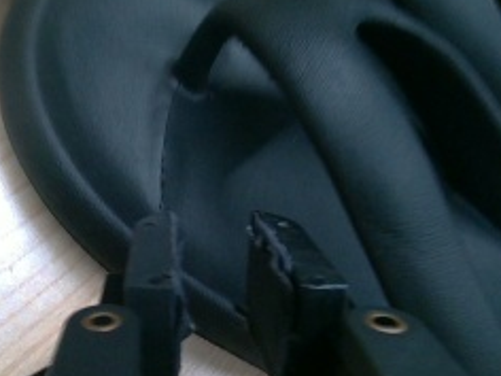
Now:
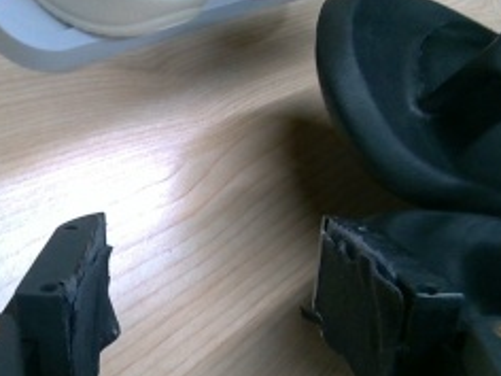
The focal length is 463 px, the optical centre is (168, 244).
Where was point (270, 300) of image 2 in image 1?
hidden
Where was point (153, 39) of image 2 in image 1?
out of view
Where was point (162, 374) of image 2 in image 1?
out of view
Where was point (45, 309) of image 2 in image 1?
on the gripper
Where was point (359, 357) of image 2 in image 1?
on the gripper
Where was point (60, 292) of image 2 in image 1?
on the gripper
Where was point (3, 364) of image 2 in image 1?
on the gripper
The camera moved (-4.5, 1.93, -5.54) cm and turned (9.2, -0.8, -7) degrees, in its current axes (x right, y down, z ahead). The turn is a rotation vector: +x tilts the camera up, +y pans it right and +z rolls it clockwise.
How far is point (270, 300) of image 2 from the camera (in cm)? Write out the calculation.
Same point in image 1: hidden, so can't triangulate
Depth ≈ 19.7 cm
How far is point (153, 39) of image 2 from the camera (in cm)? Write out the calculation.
Same point in image 1: out of view, so can't triangulate
Depth ≈ 21.8 cm
